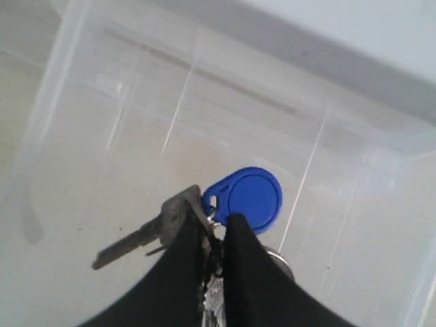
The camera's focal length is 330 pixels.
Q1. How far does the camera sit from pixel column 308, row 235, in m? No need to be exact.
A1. 0.30 meters

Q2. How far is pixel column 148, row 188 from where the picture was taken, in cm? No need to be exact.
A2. 31 centimeters

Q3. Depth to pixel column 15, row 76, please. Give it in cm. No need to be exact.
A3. 32 centimeters

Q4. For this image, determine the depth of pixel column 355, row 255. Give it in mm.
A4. 303 millimeters

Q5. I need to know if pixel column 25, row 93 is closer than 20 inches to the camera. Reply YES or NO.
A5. YES

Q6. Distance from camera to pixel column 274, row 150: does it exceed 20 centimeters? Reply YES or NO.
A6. YES

